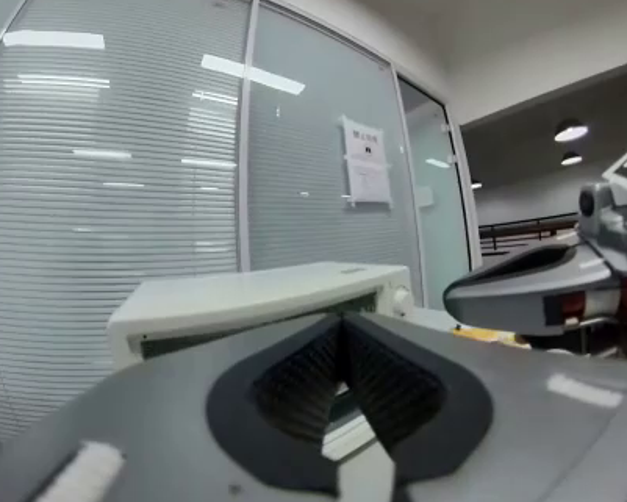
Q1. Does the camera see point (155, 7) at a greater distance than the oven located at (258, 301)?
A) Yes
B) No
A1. A

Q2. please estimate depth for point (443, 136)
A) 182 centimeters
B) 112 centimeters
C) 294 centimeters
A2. A

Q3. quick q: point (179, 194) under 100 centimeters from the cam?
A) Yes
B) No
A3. A

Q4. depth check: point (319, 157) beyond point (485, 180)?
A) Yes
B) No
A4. B

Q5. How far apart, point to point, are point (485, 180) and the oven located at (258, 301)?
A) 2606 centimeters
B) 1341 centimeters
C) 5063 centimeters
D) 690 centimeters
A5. D

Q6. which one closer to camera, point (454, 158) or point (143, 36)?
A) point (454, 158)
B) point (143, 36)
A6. B

